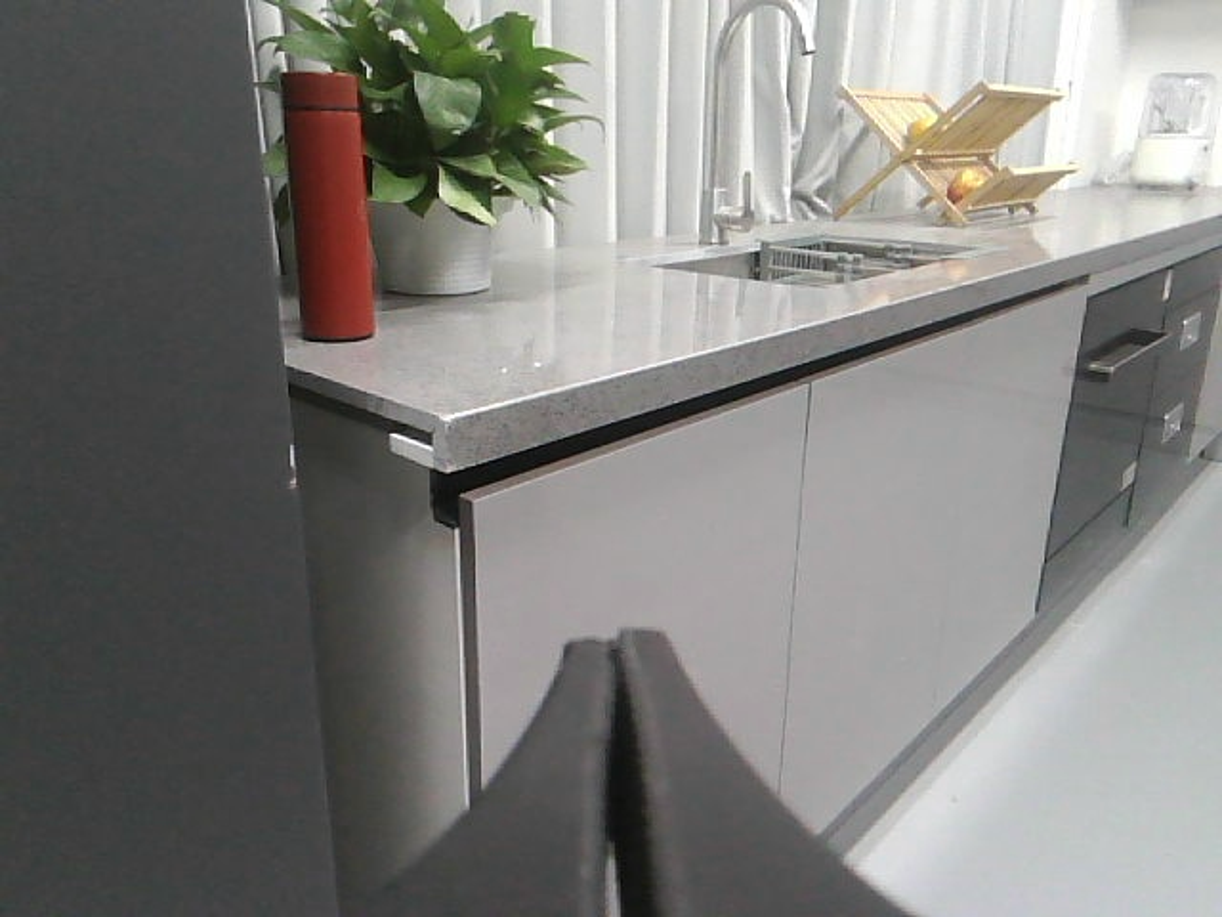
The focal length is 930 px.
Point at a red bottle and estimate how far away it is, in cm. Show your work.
Pixel: (329, 205)
Edge pixels: (320, 71), (339, 341)
Size in pixels = √((339 - 320)² + (341 - 71)²) = 271 px
True size ≈ 23.4 cm
Distance from the camera = focal length × true size / size in pixels = 930 × 23.4 / 271 = 80.3 cm
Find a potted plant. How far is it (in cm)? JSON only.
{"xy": [438, 151], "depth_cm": 100.9}
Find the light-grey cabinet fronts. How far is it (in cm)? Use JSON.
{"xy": [764, 572], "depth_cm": 102.7}
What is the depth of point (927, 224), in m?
2.02
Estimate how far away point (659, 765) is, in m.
0.08
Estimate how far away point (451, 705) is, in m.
0.76
